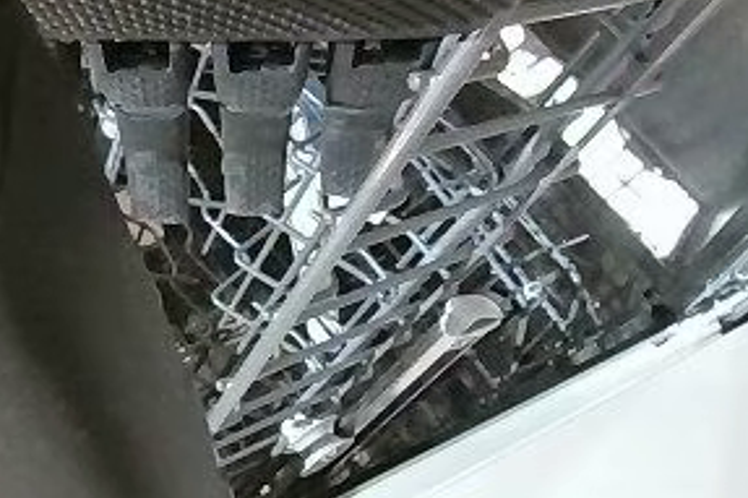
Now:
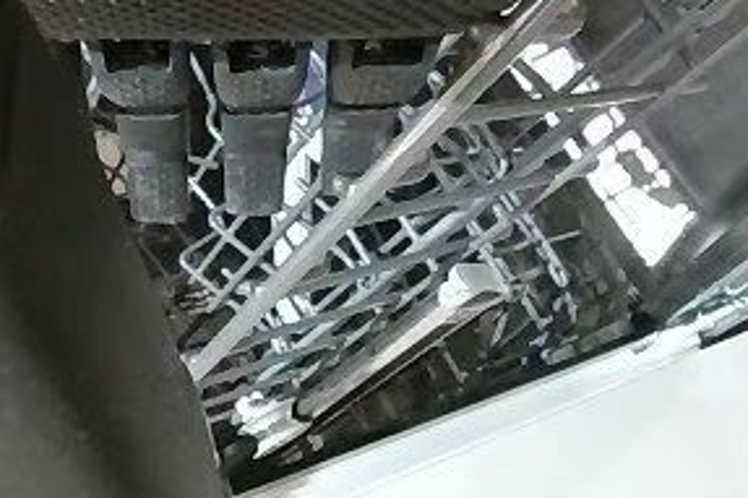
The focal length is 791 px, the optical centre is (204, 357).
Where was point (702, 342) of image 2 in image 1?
[723, 328]
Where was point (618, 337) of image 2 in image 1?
[641, 331]
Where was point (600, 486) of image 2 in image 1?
[637, 479]
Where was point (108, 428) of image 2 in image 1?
on the gripper
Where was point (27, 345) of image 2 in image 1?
on the gripper
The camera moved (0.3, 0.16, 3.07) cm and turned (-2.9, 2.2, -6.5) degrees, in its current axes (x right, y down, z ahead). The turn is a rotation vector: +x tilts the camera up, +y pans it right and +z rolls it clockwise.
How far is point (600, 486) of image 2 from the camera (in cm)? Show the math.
In image 1: (637, 479)
Lens distortion: small
Corrected for the turn = (637, 479) rotated by (2.9, -2.2, 6.5) degrees = (581, 481)
Parallax in x = 581 - 600 = -19 px
Pixels from centre = 581 - 204 = 377 px
Depth = (focal length * move right - pixels from centre * move ahead) / parallax = (791 * 0.3 - 377 * 3.07) / (-19) = (237.3 - 1157.39) / (-19) = -920.09 / (-19) = 48.4 cm
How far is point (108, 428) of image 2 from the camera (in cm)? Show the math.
In image 1: it moves with the camera, so can't triangulate
Depth by eye ~ 7.4 cm
